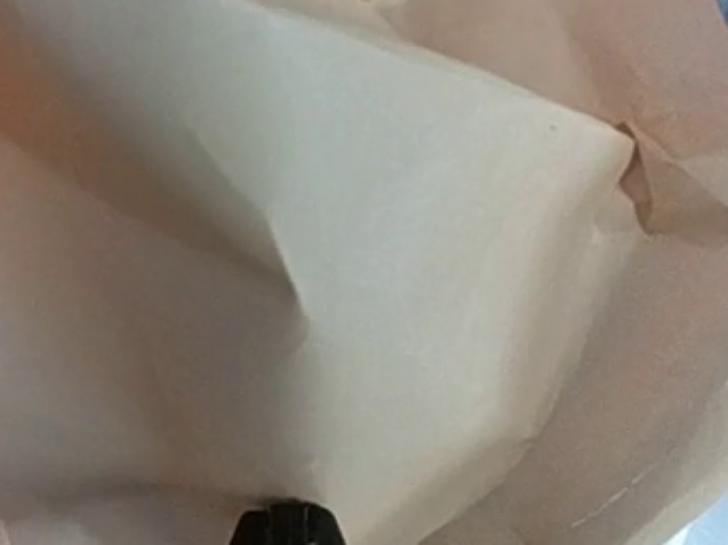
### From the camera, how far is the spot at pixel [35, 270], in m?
The spot at pixel [35, 270] sits about 0.094 m away.

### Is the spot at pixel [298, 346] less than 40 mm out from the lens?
nope

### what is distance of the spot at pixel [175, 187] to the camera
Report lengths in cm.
Approximately 8.5 cm.

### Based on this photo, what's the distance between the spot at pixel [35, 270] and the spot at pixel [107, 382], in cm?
It comes to 1.9 cm.

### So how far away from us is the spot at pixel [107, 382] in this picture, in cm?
Around 9.6 cm.

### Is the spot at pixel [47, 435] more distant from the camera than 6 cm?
yep

